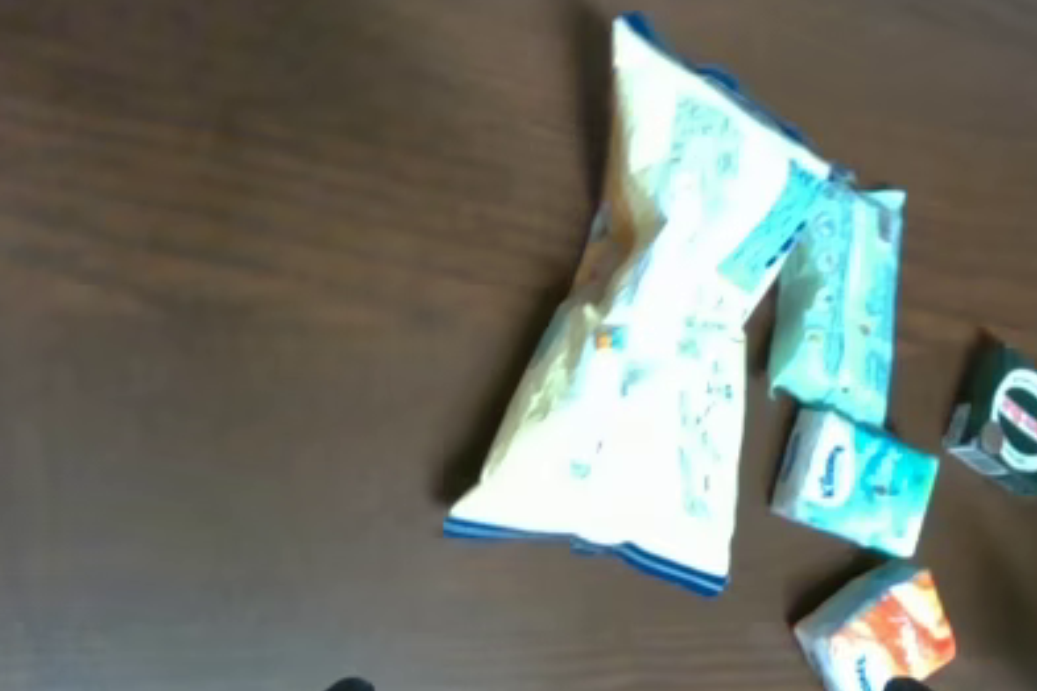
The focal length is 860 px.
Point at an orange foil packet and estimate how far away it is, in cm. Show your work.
Location: (872, 636)
Endpoints: (824, 681), (934, 595)
Size in pixels = √((934 − 824)² + (681 − 595)²) = 140 px
Real size ≈ 6.8 cm
Depth = focal length × real size / size in pixels = 860 × 6.8 / 140 = 41.8 cm
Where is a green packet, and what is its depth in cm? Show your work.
Location: (832, 338)
Endpoints: (826, 407), (850, 189)
Size in pixels = √((850 − 826)² + (407 − 189)²) = 219 px
Real size ≈ 10.4 cm
Depth = focal length × real size / size in pixels = 860 × 10.4 / 219 = 40.8 cm
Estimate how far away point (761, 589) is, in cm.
40.6
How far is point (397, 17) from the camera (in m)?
0.35
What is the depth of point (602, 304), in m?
0.32
